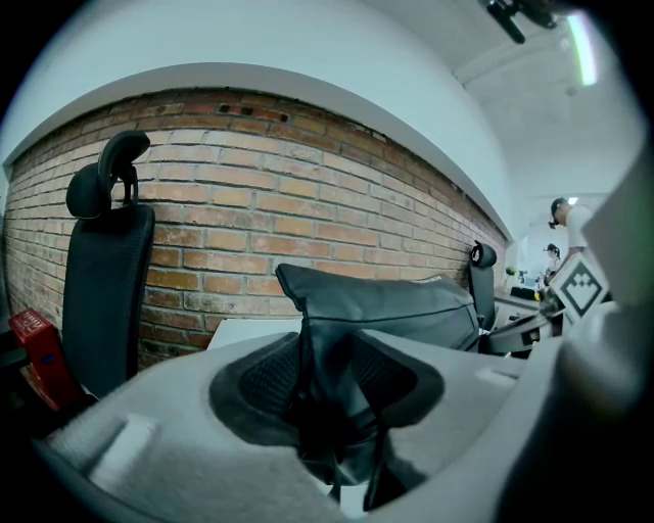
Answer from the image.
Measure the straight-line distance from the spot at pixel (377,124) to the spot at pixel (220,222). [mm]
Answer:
Roughly 592 mm.
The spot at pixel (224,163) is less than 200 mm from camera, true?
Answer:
No.
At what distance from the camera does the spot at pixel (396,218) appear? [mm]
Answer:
About 560 mm from the camera.
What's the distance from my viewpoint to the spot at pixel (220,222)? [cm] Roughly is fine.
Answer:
35 cm from the camera.
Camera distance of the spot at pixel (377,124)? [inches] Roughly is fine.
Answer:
The camera is 16 in from the spot at pixel (377,124).
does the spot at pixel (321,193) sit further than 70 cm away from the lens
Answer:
No.
